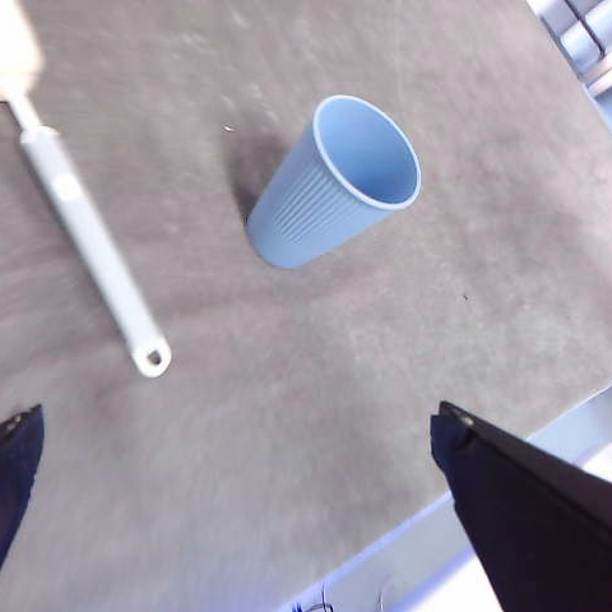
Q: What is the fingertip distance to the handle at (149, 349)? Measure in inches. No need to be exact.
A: 9
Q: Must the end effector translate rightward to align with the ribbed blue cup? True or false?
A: True.
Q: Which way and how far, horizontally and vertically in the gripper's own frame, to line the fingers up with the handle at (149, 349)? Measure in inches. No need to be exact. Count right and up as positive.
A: (-2, -3)
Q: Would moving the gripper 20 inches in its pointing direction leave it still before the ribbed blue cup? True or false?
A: False.
